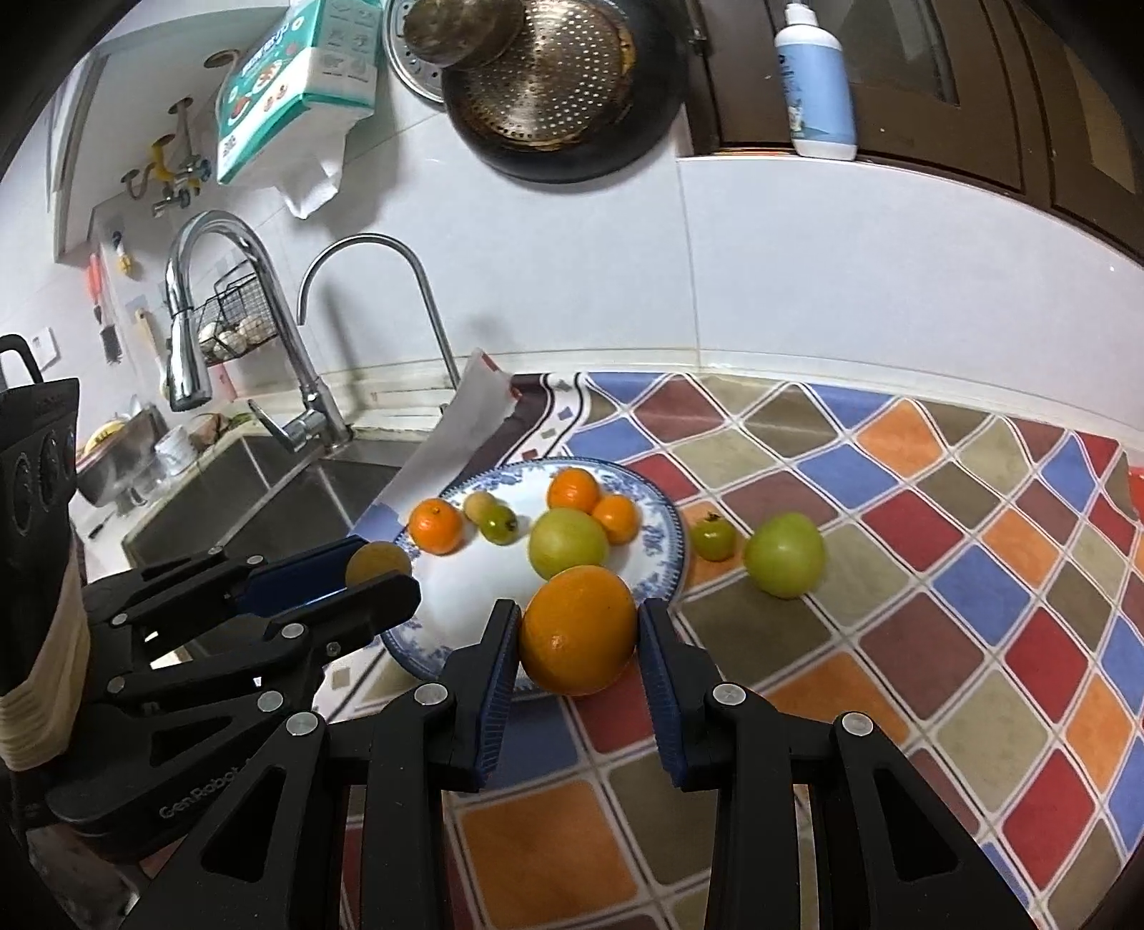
the orange at (578, 627) width across (inches): 1.2
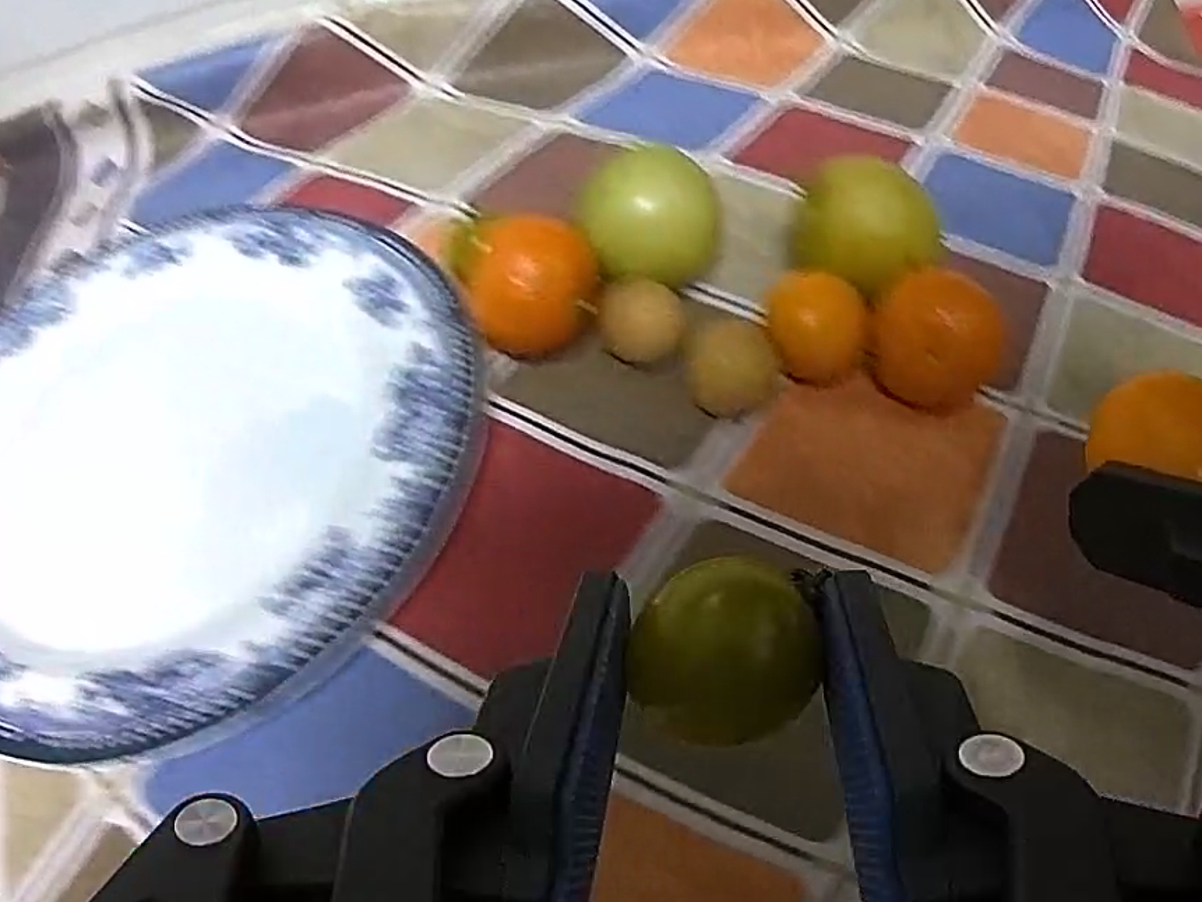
the green fruit at (729, 654) width across (inches): 1.0
